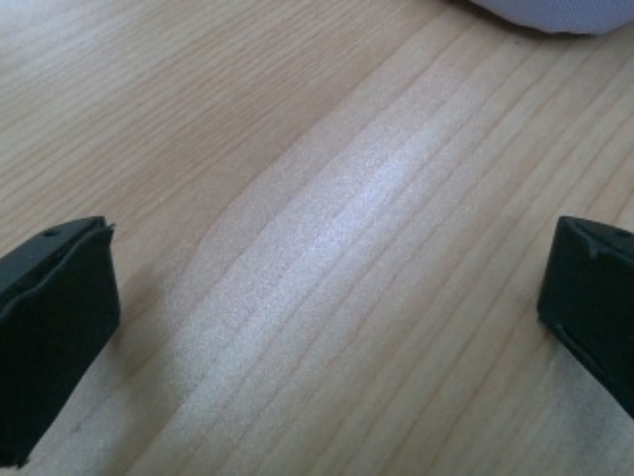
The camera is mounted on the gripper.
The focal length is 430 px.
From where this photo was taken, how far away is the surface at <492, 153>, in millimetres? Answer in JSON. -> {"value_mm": 115}
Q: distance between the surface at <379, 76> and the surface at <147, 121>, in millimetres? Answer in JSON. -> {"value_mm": 67}
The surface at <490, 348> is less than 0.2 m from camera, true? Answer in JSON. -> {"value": true}
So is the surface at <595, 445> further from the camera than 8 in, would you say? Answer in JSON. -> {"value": false}
